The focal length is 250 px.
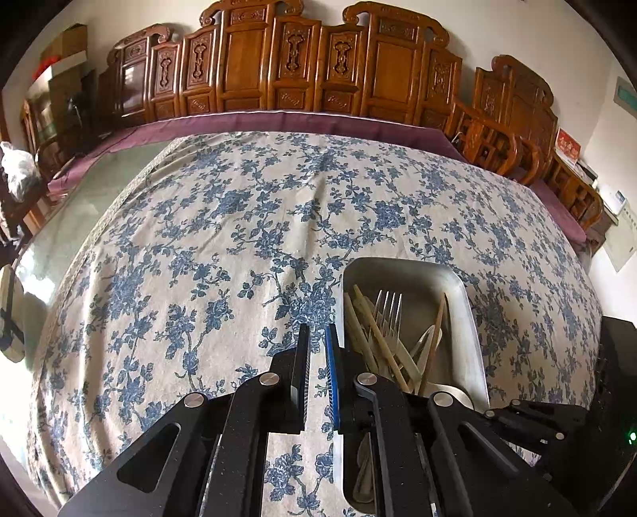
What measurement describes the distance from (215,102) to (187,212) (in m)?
1.031

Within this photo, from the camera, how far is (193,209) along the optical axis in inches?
12.68

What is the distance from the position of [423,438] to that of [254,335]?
0.186 meters

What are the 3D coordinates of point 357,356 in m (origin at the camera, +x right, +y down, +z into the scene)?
(0.017, 0.036, 0.098)

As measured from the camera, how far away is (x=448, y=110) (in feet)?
2.974

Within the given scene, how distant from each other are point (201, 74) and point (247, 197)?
43.83 inches

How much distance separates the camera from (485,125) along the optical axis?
0.657 m

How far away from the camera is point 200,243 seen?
284 mm

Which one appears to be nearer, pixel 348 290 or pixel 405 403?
pixel 405 403

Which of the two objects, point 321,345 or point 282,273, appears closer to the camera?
point 321,345

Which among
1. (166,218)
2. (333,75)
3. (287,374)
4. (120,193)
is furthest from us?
(333,75)

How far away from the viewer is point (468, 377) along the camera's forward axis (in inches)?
6.86

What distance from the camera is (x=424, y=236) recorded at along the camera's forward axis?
32.5cm

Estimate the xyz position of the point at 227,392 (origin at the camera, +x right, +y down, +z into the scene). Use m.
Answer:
(-0.079, 0.107, 0.185)

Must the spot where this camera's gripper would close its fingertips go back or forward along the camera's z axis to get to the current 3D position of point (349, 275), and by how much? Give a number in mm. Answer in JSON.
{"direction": "forward", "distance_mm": 83}

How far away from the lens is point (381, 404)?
6.7 cm

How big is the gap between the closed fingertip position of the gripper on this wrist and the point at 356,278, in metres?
0.102

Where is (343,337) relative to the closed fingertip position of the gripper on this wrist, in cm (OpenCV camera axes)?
(1.9, 1.4, 4.2)

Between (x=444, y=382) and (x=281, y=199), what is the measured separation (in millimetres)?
314

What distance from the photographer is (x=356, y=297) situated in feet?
0.708

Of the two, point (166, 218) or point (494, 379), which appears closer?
point (494, 379)

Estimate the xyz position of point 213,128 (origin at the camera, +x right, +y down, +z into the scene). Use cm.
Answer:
(-42.7, -57.8, 80.7)

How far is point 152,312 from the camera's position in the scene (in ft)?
0.724

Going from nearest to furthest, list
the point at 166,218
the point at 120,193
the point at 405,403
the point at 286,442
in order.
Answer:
the point at 405,403 < the point at 286,442 < the point at 166,218 < the point at 120,193

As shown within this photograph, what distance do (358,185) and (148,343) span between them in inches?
14.74

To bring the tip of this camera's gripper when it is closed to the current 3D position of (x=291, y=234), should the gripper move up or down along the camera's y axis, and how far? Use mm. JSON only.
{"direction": "up", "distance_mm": 80}

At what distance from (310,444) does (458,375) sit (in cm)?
14.9
